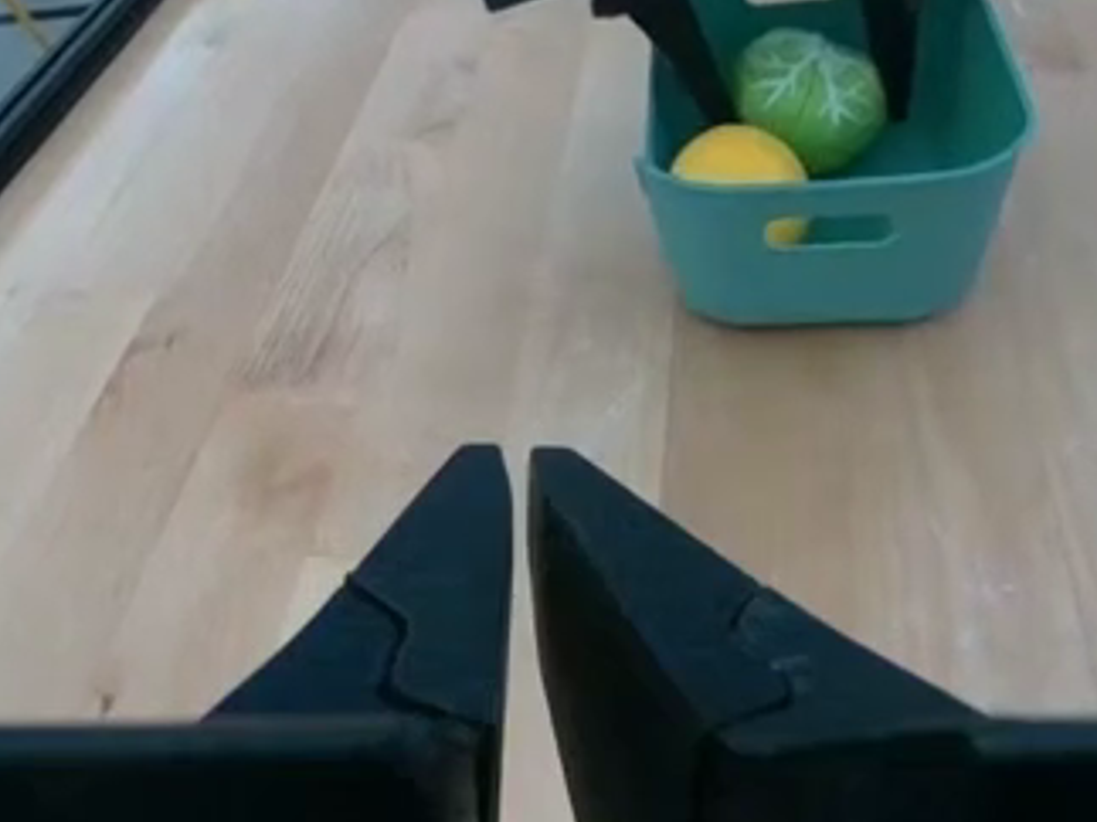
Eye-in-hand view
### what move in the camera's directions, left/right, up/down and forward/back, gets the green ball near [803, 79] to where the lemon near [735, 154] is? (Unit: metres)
Left: 0.025 m / down: 0.026 m / back: 0.012 m.

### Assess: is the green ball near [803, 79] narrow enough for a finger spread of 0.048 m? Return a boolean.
True

